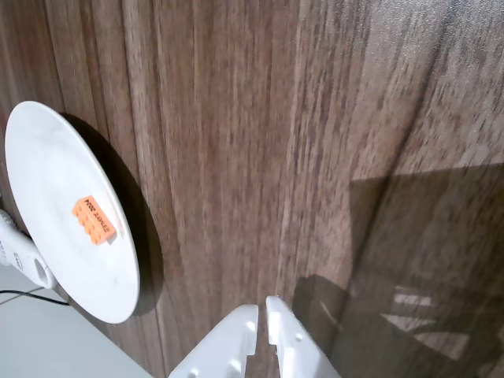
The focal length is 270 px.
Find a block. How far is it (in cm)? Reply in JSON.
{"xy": [93, 219], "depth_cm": 22.8}
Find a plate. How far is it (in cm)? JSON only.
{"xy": [46, 172], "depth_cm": 28.2}
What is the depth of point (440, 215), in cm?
9.5
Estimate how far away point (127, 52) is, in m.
0.165
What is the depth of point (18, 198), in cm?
31.7
